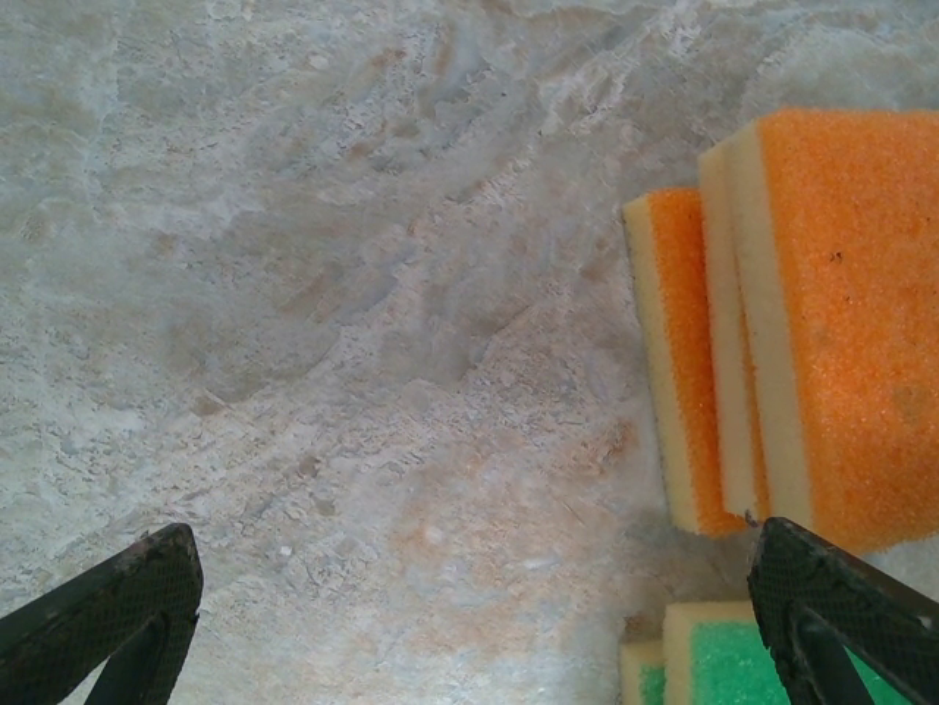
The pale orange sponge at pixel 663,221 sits 138 mm from the gripper's fingertips.
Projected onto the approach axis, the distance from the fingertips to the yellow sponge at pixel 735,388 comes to 80 mm.
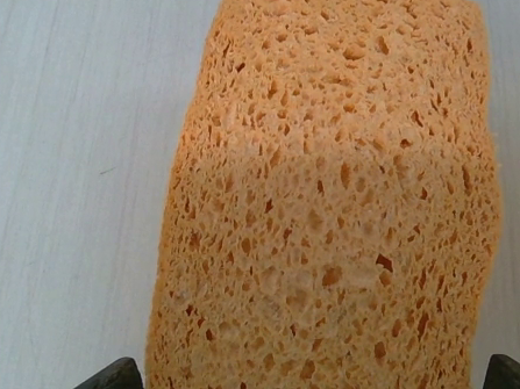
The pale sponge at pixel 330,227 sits 34 mm from the gripper's fingertips.
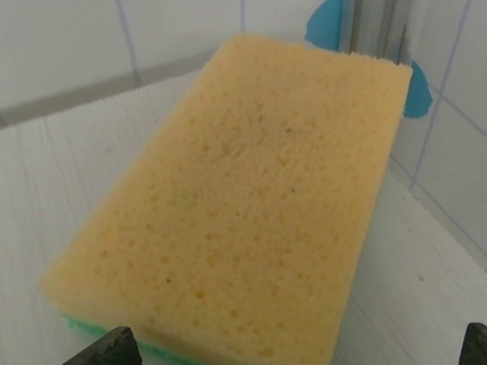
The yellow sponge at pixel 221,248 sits 30 mm from the gripper's fingertips.
